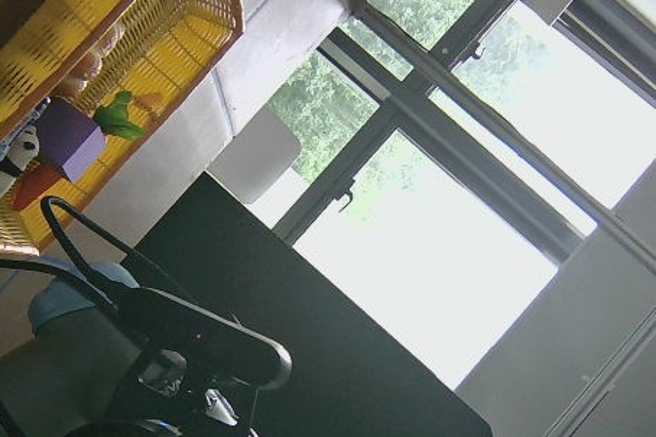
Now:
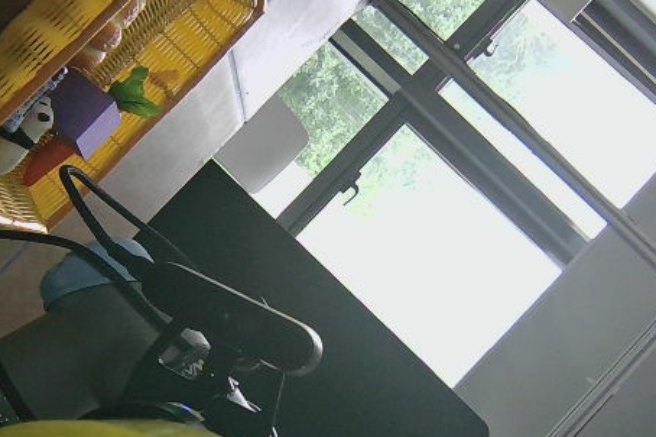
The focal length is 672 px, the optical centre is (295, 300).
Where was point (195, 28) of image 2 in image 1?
[176, 50]
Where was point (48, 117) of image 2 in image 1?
[33, 146]
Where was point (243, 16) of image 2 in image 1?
[223, 37]
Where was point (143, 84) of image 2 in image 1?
[128, 107]
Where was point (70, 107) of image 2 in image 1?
[54, 135]
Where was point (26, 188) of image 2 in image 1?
[17, 213]
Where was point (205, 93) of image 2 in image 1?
[192, 111]
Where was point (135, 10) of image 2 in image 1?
[114, 39]
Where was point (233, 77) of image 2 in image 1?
[219, 94]
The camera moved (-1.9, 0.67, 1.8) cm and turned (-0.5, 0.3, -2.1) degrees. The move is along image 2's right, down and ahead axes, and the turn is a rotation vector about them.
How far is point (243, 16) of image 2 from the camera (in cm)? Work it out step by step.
Match in image 1: (223, 37)
Lens distortion: small
Corrected for the turn = (223, 37) rotated by (0.5, -0.3, 2.1) degrees = (229, 28)
Parallax in x = 229 - 243 = -14 px
Pixels from centre = 229 - 295 = -66 px
Depth = (focal length · move right - pixels from centre · move ahead) / parallax = (672 · (-1.9) - (-66) · 1.8) / (-14) = (-1276.8 - (-118.8)) / (-14) = -1158 / (-14) = 82.7 cm
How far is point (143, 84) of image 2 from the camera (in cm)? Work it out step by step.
Match in image 1: (128, 107)
Lens distortion: small
Corrected for the turn = (128, 107) rotated by (0.5, -0.3, 2.1) degrees = (131, 94)
Parallax in x = 131 - 143 = -12 px
Pixels from centre = 131 - 295 = -164 px
Depth = (focal length · move right - pixels from centre · move ahead) / parallax = (672 · (-1.9) - (-164) · 1.8) / (-12) = (-1276.8 - (-295.2)) / (-12) = -981.6 / (-12) = 81.8 cm
